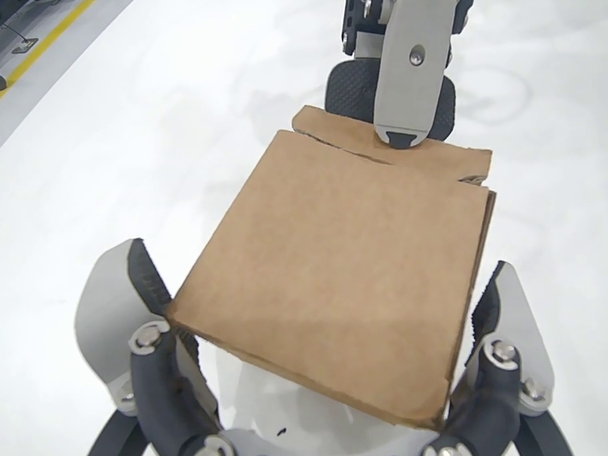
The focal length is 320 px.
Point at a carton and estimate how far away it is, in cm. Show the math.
Pixel: (339, 271)
Edges: (214, 231), (471, 294)
Span in the image = √((471 − 214)² + (294 − 231)²) = 265 px
Real span ≈ 8.2 cm
Distance = focal length × real span / span in the image = 320 × 8.2 / 265 = 9.9 cm
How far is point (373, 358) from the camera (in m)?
0.083
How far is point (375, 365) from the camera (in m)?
0.083
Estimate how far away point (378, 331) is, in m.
0.087
